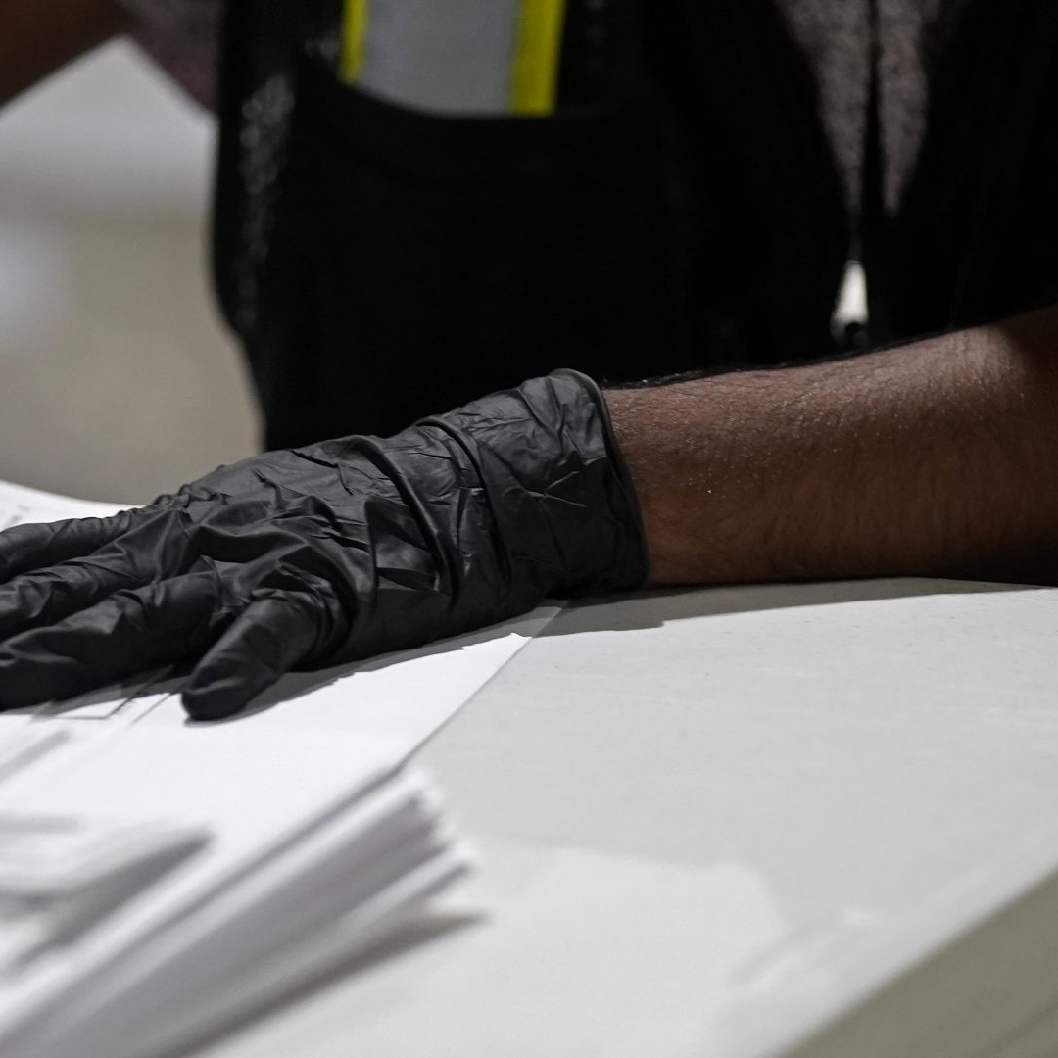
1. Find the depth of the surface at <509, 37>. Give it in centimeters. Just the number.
87.9
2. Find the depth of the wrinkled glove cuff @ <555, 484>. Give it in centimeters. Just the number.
67.1
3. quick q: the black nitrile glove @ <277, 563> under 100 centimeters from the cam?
Yes.
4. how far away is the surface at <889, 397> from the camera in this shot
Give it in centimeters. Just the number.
70.8
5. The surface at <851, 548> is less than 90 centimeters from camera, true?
Yes.
